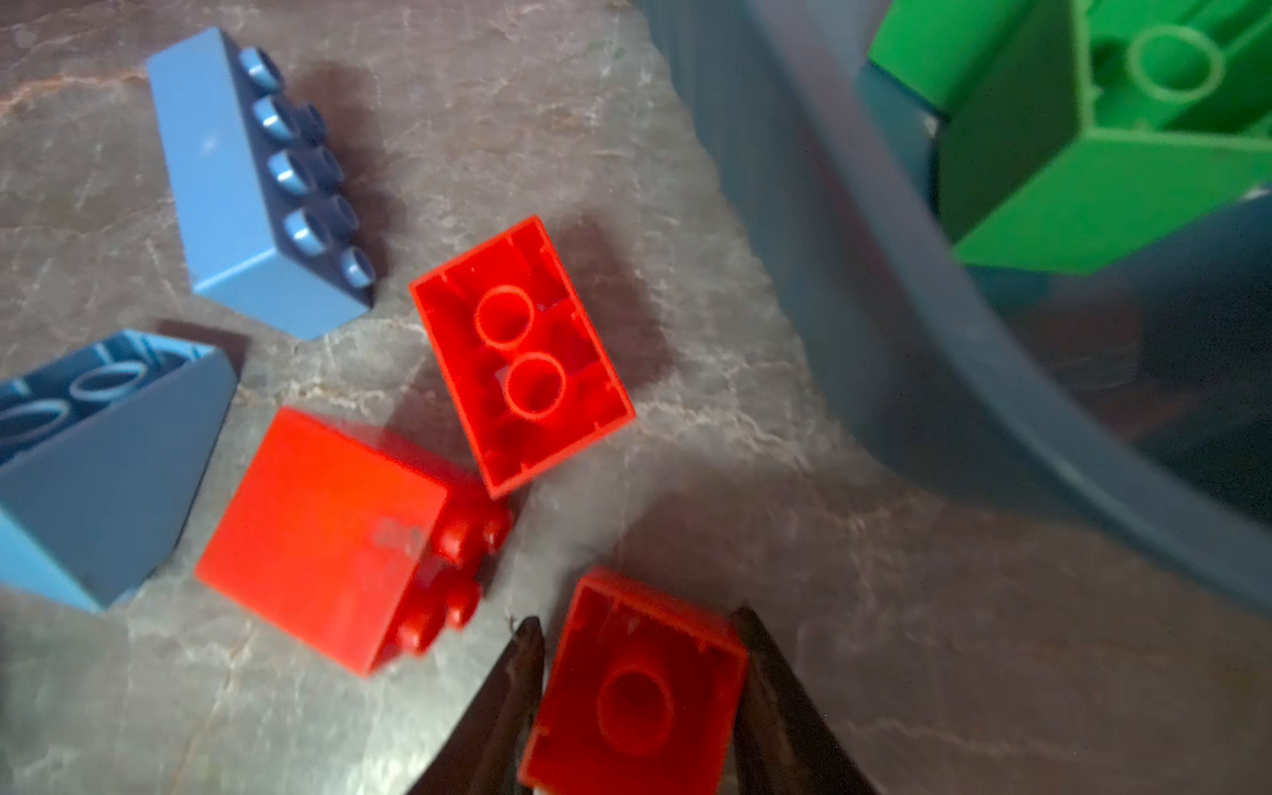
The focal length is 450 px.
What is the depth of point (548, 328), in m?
0.099
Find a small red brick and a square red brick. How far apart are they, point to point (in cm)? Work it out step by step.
Small red brick: pixel (636, 694), depth: about 8.0 cm
Square red brick: pixel (323, 537), depth: about 8.1 cm
Gap across the image: about 6.3 cm
Depth gap = 8.1 - 8.0 = 0.1 cm
Straight-line distance = sqrt(gap across the image^2 + depth gap^2) = sqrt(6.3^2 + 0.1^2) = 6.3 cm
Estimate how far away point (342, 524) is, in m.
0.081
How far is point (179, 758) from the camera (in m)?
0.103
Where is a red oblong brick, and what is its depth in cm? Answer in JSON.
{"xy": [524, 358], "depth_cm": 9.3}
